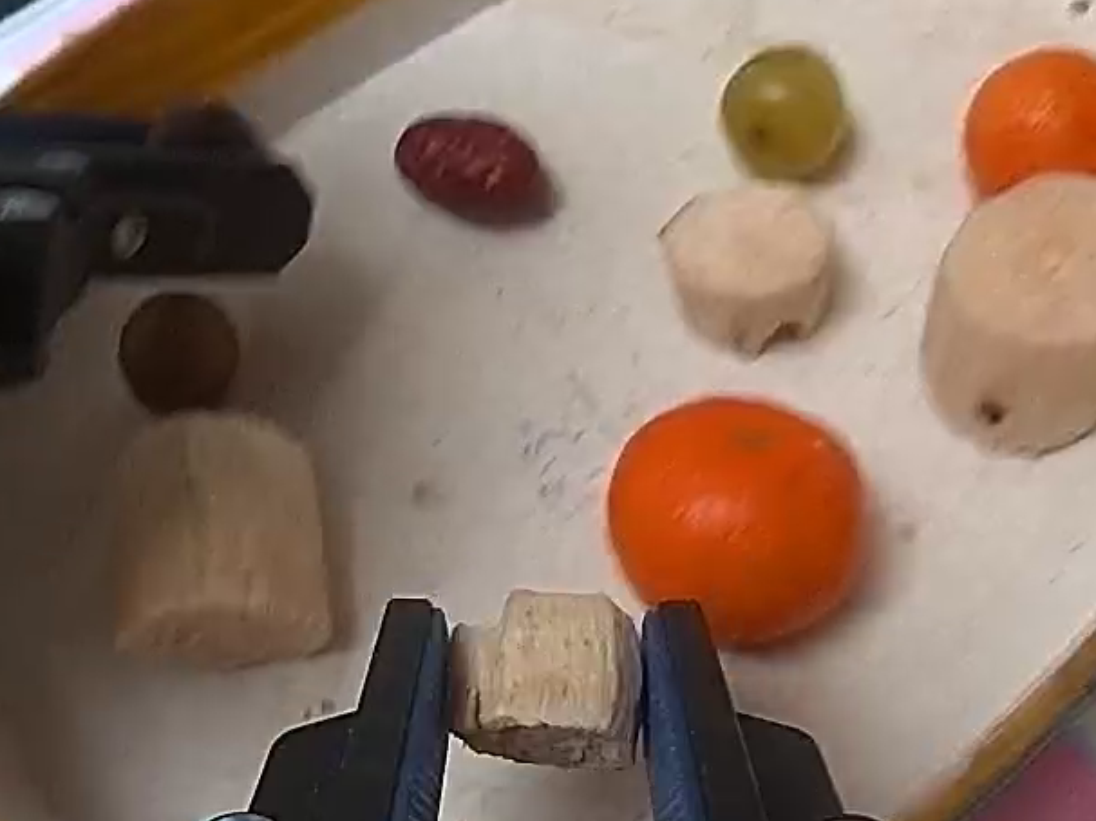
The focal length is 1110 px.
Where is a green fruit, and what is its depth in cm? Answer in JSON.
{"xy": [785, 113], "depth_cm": 19.1}
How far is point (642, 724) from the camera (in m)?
0.11
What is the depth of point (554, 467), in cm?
17.5
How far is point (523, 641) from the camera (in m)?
0.11
